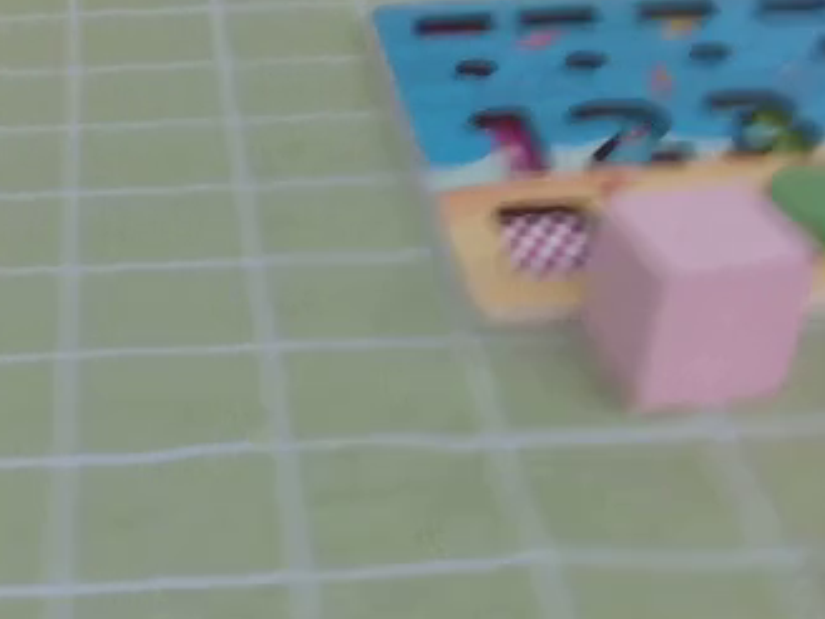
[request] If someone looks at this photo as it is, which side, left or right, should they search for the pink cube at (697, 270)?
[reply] right
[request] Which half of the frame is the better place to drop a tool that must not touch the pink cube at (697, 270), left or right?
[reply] left
